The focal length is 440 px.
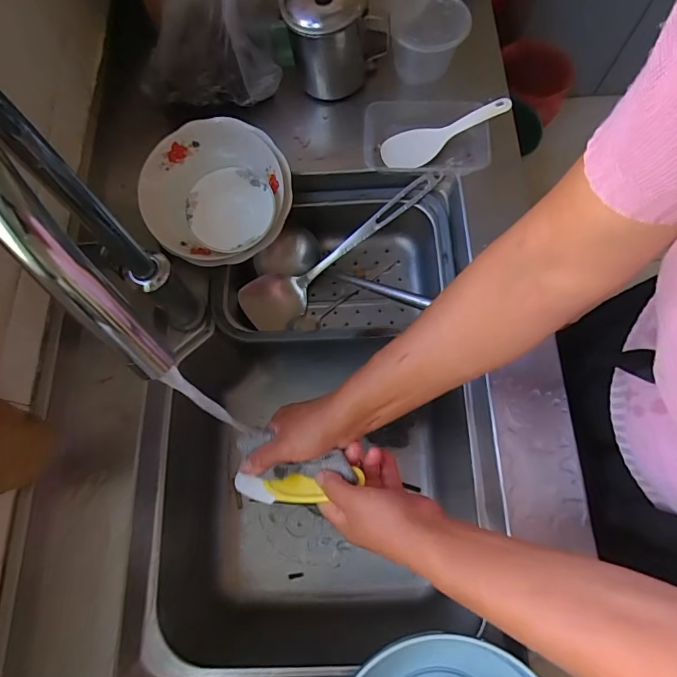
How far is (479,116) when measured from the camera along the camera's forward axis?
61.6 centimetres

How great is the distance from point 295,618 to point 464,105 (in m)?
0.745

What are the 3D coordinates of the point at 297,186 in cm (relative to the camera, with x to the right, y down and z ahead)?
(-5.9, -22.0, 64.3)

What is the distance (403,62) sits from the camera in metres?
0.689

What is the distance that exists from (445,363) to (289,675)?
373mm

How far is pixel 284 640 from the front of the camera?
0.567 m

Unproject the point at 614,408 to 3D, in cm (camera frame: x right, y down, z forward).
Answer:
(29.4, 7.5, 47.2)

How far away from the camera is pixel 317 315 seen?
687 mm

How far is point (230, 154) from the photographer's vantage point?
0.609m

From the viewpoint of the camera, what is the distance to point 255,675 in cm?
46.6

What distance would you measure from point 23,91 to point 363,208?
71.4 cm

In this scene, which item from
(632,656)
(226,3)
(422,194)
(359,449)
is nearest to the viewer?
(632,656)

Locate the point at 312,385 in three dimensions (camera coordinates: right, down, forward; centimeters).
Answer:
(-4.5, 8.3, 77.2)

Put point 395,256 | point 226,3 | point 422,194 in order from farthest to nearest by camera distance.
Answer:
point 395,256, point 422,194, point 226,3

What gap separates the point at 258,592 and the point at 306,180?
1.975 feet

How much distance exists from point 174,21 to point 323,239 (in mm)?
339

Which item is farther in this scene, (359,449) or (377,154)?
(377,154)

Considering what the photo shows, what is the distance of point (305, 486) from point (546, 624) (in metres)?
0.220

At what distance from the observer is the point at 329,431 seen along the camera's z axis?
0.419 metres

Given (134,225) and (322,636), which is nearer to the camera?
(322,636)

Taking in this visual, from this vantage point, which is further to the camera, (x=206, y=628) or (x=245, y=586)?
(x=245, y=586)

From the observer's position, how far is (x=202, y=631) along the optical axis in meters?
0.562

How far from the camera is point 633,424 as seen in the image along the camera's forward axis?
16.57 inches
